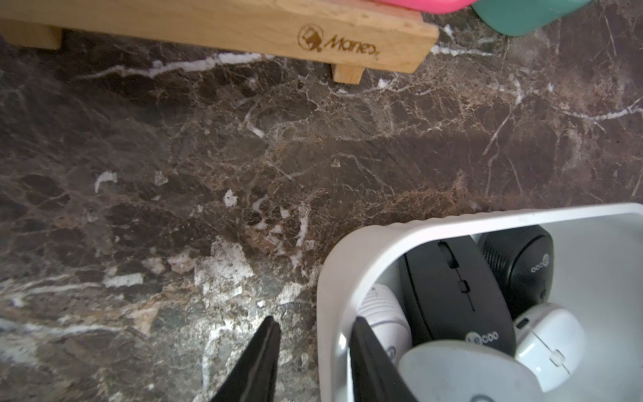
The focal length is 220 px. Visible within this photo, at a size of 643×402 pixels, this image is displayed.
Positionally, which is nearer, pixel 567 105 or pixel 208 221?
pixel 208 221

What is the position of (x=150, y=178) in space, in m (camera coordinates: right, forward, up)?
(-0.088, 0.121, 0.011)

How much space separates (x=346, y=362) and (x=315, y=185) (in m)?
0.09

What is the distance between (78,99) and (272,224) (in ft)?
0.37

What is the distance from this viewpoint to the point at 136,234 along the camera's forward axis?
121 millimetres

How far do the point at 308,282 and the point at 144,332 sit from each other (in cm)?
9.5

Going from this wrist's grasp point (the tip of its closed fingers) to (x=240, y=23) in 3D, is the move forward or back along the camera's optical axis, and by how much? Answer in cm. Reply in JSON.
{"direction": "back", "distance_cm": 1.7}

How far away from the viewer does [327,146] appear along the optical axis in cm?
14.7

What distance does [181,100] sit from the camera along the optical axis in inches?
4.83

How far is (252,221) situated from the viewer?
0.14 meters

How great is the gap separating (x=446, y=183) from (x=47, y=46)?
0.792 ft

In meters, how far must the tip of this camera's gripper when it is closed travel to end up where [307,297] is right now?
0.06

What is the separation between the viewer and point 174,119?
0.12 metres

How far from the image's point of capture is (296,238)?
14.5cm

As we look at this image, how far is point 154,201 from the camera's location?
0.12 metres

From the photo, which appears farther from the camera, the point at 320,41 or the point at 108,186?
the point at 108,186

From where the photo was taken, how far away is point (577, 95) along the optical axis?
0.705ft

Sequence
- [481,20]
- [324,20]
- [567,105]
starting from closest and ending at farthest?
[324,20]
[481,20]
[567,105]

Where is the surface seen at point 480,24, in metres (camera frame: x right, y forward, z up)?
(0.130, 0.176, 0.129)

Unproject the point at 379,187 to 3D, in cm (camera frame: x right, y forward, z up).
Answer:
(4.6, 16.0, 0.9)

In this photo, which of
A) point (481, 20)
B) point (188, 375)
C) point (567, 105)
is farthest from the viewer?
point (567, 105)

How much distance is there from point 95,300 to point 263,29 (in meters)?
0.15

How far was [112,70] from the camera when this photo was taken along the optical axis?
0.11 meters

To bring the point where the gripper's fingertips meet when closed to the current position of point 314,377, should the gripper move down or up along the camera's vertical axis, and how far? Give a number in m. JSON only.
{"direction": "down", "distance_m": 0.063}

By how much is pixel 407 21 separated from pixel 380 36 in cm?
1.5

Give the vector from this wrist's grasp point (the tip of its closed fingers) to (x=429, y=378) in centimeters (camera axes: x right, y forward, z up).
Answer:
(5.0, 0.3, -2.2)

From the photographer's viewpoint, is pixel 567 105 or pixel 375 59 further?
pixel 567 105
